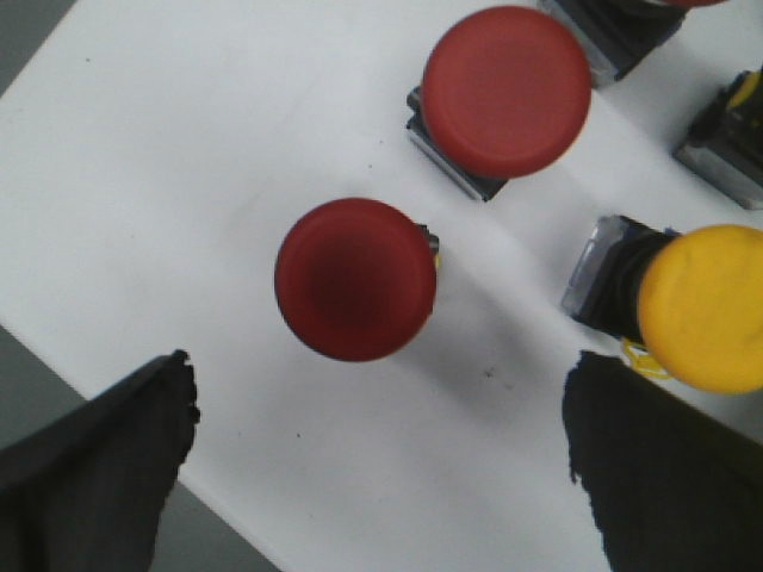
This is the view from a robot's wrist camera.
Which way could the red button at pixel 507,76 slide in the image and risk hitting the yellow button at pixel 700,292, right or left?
Right.
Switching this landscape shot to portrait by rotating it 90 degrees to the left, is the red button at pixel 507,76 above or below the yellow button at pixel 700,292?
Below.
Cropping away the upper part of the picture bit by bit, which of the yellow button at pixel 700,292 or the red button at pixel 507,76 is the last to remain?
The yellow button.
